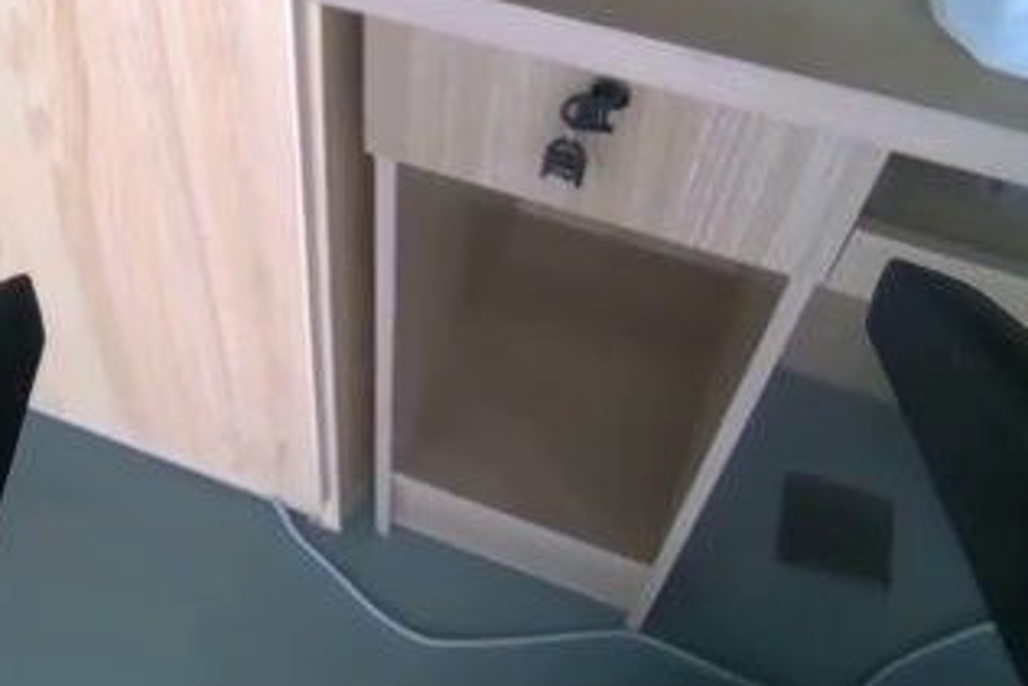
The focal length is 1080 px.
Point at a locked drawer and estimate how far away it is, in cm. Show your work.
Pixel: (701, 173)
Edge pixels: (365, 82), (854, 218)
Apparent span = √((854 - 365)² + (218 - 82)²) = 508 px
Actual span ≈ 28.8 cm
Distance from the camera = focal length × actual span / apparent span = 1080 × 28.8 / 508 = 61.2 cm
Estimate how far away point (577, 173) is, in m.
0.613
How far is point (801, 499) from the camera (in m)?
1.140
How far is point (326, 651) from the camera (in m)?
1.058
